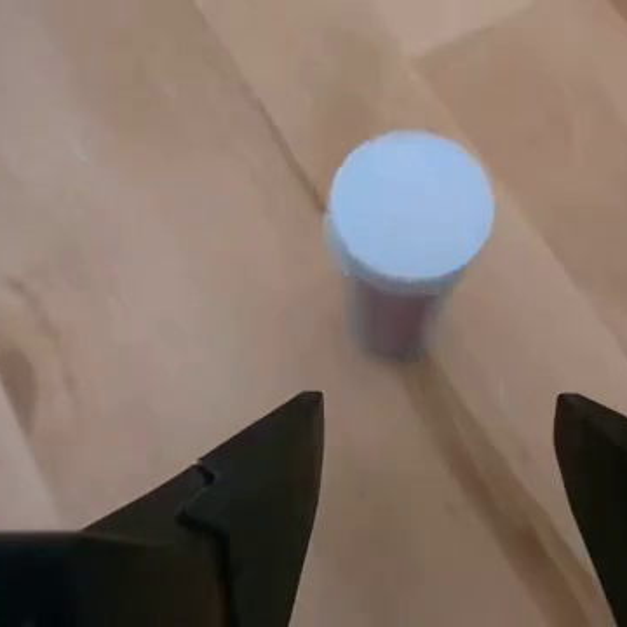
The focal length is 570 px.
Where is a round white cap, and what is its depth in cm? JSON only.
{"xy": [410, 206], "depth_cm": 8.8}
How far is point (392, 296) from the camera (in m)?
0.096
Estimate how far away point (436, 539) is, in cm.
13.6
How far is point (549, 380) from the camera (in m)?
0.148
